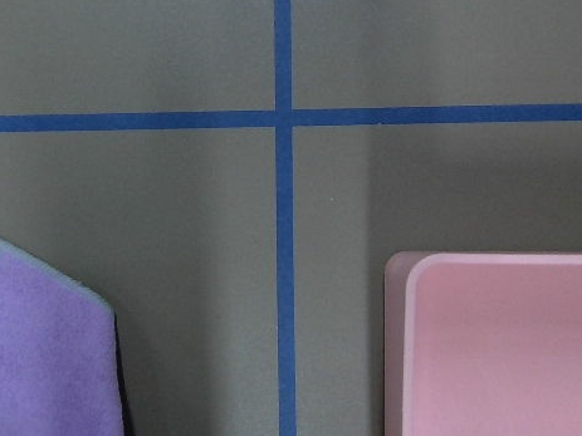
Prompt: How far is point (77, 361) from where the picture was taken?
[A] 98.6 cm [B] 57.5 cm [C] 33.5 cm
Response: C

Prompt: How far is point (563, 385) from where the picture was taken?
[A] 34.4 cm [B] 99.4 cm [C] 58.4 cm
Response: A

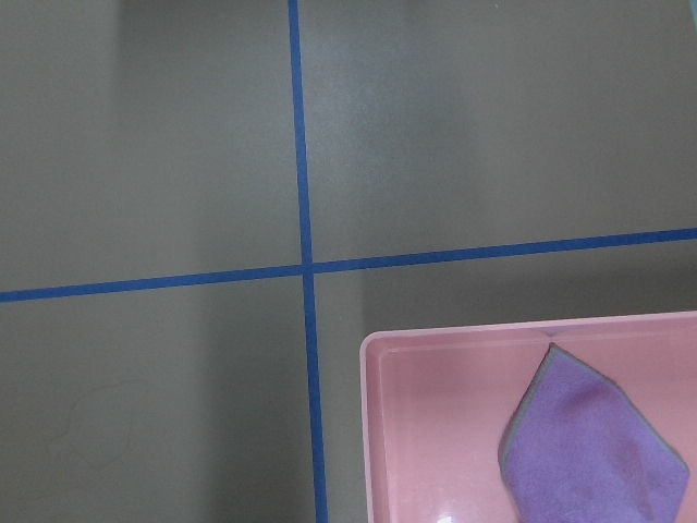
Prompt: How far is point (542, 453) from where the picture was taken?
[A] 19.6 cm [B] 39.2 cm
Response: B

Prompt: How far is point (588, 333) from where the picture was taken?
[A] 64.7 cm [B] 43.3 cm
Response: B

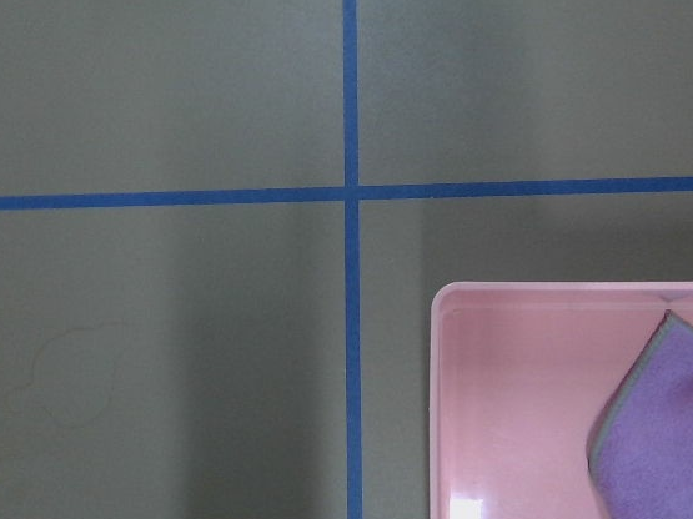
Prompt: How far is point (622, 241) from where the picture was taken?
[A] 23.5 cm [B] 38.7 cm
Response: B

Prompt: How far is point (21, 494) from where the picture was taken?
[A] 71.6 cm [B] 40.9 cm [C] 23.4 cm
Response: B

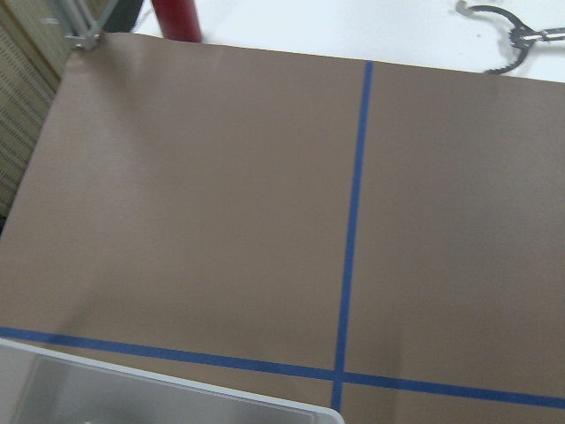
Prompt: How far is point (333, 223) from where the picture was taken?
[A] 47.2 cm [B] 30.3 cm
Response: A

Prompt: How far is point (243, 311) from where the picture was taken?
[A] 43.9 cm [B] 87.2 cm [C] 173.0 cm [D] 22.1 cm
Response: A

